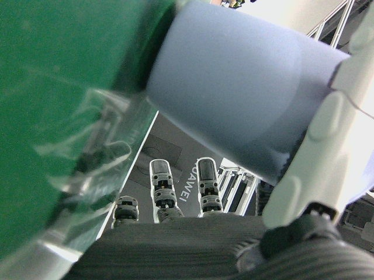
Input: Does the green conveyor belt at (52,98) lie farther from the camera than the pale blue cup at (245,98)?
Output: No
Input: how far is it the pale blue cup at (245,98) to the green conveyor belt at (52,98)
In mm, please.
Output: 68 millimeters
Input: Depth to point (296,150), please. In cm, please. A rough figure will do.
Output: 9 centimeters
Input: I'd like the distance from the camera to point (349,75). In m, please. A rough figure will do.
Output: 0.08 meters
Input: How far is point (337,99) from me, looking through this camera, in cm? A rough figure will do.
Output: 7 centimeters
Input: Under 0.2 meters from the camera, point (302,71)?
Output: Yes
